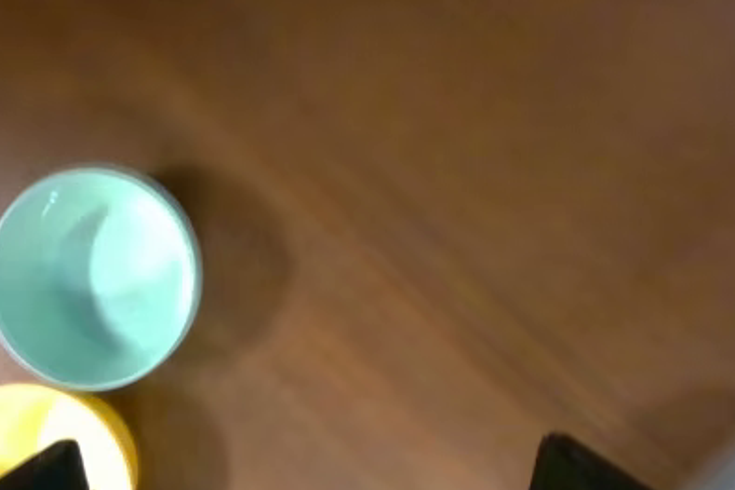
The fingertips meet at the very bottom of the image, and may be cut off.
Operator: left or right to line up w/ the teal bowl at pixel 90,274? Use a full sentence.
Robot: For alignment with the teal bowl at pixel 90,274, the direction of travel is left.
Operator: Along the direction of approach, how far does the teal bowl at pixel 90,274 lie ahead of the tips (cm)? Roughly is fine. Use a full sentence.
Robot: In the pointing direction, the distance still to close between the jaws and the teal bowl at pixel 90,274 is 26 centimeters.
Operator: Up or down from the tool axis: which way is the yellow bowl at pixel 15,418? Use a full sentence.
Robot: To aim directly at the yellow bowl at pixel 15,418, the end effector must shift, in its own frame, down.
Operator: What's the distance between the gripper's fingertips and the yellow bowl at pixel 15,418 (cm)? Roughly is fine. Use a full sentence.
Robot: The straight-line distance between the gripper tips and the yellow bowl at pixel 15,418 is 34 centimeters.
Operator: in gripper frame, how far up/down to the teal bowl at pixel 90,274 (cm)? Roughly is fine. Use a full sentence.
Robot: The TCP, moving up or down in the tool frame to center on the teal bowl at pixel 90,274, needs to go 11 centimeters down.
